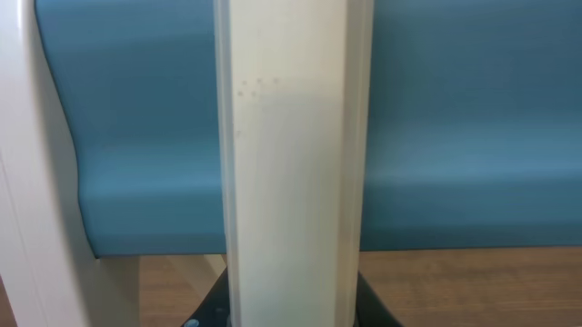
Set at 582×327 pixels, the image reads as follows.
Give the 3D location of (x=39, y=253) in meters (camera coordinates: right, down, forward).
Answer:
(-0.062, 0.022, 0.073)

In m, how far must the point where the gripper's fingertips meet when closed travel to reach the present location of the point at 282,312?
0.038

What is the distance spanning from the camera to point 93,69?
2.76 inches

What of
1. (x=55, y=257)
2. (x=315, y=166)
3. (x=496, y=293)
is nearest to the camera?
(x=315, y=166)

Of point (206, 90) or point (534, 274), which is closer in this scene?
point (206, 90)

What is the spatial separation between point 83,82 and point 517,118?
3.89 inches

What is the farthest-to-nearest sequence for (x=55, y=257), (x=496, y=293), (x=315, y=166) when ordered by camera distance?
(x=496, y=293), (x=55, y=257), (x=315, y=166)

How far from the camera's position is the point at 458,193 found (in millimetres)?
65

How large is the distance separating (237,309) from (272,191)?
0.091 feet

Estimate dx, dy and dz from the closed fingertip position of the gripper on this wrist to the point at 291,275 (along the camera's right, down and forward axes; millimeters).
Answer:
(0, -9, -40)

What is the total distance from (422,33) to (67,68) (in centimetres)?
8.1

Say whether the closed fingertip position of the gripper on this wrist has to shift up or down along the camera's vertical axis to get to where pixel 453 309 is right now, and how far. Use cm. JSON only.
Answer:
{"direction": "down", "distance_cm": 10.6}

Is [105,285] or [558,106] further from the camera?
[105,285]

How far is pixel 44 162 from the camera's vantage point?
69 millimetres

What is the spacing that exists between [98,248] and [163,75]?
5.0 centimetres

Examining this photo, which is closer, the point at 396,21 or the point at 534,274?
the point at 396,21

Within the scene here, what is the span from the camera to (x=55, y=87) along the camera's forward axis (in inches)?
2.82

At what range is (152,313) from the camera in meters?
0.308

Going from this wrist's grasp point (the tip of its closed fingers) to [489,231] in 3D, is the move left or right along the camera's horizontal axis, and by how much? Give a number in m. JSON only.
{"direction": "right", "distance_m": 0.045}

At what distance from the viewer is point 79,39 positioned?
0.224 ft

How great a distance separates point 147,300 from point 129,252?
0.967 feet

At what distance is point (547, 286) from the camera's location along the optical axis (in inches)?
11.45

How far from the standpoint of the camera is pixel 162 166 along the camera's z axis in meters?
0.074

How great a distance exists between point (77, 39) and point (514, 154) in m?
0.101

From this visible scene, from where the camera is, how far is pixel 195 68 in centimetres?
6.8

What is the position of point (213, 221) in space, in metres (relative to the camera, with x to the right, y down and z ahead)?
(-0.019, 0.014, 0.074)

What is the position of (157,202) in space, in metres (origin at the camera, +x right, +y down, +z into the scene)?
(-0.033, 0.009, 0.075)
